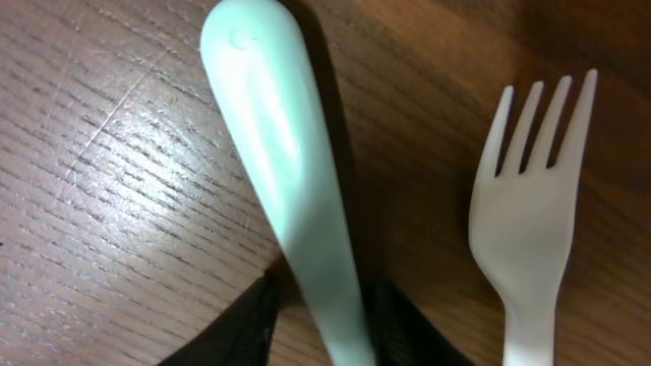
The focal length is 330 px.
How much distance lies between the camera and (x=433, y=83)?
7.6cm

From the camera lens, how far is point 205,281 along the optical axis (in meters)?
0.096

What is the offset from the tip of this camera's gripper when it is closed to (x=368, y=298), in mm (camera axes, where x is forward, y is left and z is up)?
(0, -14, 1)

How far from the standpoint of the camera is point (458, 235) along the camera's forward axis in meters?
0.089

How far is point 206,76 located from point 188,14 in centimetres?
1.3

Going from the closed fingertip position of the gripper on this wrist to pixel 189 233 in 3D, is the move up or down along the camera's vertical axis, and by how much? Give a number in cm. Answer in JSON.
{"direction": "up", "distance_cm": 2.1}

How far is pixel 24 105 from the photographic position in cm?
7.9

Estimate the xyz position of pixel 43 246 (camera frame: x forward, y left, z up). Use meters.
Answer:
(0.093, 0.079, -0.018)

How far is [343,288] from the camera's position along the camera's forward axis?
3.44 inches

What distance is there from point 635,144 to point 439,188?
47mm

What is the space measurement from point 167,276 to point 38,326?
0.159ft

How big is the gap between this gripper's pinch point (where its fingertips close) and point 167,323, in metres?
0.049

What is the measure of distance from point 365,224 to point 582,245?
0.059 meters

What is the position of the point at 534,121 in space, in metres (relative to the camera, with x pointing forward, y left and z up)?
(0.078, -0.050, 0.014)

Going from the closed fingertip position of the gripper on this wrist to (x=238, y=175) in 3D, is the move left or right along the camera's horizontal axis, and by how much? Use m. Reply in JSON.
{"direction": "left", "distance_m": 0.021}

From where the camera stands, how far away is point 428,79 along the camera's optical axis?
0.076 meters

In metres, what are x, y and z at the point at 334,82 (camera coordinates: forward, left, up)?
(0.076, -0.003, 0.023)

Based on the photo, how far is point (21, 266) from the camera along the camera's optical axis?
0.312ft

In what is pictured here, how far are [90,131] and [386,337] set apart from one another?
3.47 inches

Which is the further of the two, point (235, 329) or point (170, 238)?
point (170, 238)

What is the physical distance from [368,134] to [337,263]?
3.4cm

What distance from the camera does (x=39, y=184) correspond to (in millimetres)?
86

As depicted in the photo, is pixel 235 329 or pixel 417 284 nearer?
pixel 235 329

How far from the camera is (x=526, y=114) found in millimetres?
77
